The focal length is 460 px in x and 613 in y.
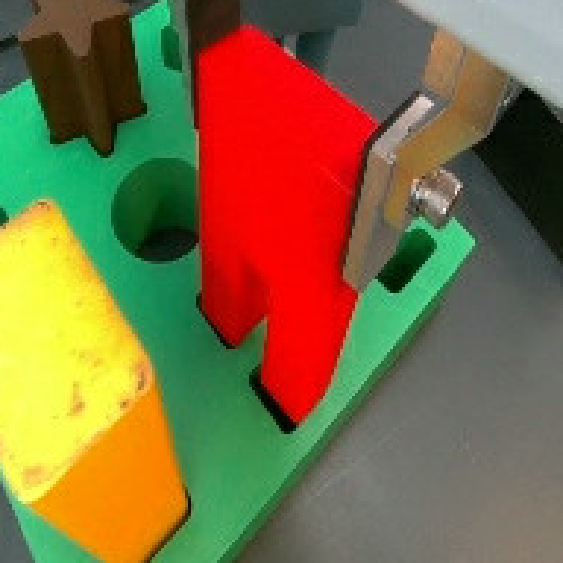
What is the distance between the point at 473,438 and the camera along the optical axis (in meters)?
0.262

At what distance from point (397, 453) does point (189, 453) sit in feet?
0.390

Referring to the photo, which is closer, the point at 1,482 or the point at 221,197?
the point at 221,197

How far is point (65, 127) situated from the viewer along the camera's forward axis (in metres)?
0.246

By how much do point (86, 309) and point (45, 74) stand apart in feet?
0.544

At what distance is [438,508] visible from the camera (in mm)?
244

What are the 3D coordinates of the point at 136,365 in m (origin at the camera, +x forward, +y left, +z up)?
(0.096, 0.031, -0.013)

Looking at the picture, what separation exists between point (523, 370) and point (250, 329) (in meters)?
0.173

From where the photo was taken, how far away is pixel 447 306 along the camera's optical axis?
0.964 feet

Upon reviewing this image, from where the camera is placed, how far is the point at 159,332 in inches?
8.37

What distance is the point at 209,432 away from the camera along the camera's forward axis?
19.8cm

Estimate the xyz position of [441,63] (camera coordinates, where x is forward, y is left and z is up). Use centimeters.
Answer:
(9.6, -3.3, 3.4)

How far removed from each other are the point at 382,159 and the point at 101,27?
17.9 centimetres

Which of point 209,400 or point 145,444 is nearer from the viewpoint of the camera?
point 145,444

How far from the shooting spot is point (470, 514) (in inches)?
9.65

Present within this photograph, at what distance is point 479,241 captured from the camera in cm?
31.7

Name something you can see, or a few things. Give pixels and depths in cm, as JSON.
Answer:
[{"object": "dark brown star-shaped block", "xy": [77, 54], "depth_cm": 20.7}]

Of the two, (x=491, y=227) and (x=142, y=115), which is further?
(x=491, y=227)
